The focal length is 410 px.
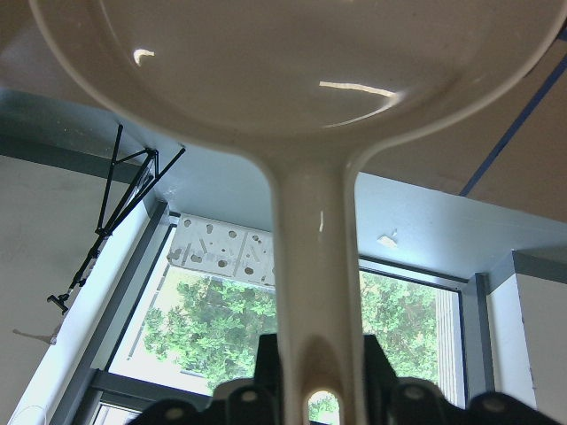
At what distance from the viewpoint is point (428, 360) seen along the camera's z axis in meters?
2.04

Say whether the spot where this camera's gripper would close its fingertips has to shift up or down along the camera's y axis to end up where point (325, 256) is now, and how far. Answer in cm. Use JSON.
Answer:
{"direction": "up", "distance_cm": 4.3}

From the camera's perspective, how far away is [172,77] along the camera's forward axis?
0.20 m

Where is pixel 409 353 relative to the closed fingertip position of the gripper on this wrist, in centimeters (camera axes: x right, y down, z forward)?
(60.7, 64.2, 189.7)

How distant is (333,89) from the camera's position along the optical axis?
0.21 meters

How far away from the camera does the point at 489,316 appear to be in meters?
1.97

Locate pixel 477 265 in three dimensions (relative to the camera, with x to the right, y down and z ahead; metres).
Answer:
(0.948, 0.252, 2.029)

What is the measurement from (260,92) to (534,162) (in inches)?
16.74

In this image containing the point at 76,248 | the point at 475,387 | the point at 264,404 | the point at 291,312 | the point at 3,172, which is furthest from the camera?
the point at 475,387

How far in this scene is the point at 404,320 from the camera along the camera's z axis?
2.14m

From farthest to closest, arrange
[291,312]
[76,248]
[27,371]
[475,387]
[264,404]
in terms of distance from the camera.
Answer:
[475,387] > [76,248] > [27,371] > [291,312] > [264,404]

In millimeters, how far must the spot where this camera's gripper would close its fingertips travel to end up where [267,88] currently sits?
133

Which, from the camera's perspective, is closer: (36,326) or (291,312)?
(291,312)

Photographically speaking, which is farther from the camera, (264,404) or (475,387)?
(475,387)

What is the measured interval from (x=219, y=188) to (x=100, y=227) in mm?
544

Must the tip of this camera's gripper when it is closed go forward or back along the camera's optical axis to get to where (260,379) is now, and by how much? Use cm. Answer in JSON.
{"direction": "back", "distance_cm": 3.7}

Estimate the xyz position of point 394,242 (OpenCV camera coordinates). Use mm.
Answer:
(533, 137, 2013)

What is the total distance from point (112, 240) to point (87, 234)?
0.313ft

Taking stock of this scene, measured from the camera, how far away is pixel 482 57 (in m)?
0.18

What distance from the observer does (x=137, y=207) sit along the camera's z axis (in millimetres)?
1856

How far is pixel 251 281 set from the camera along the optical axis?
6.565ft

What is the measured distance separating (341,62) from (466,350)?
7.085ft

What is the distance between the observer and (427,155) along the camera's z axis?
0.52m

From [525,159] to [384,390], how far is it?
18.65 inches

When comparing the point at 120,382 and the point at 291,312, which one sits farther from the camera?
the point at 120,382

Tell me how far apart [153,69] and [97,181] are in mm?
1743

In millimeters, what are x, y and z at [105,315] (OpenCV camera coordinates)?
(-759, 428, 1732)
